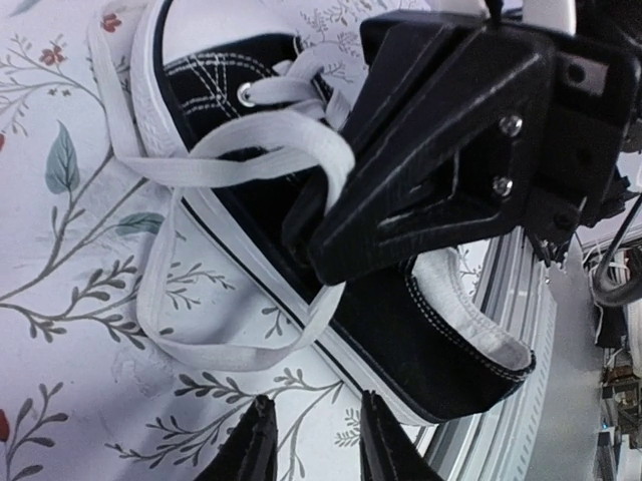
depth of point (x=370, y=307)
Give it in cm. It's 13.4 cm away.
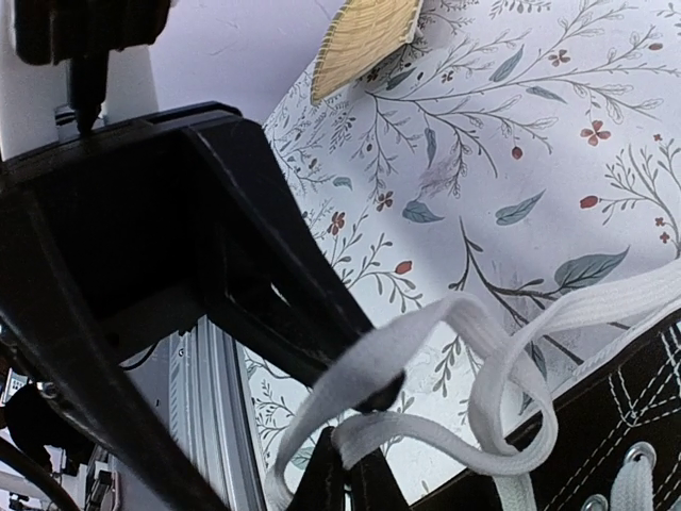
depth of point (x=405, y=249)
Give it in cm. It's 19.6 cm away.
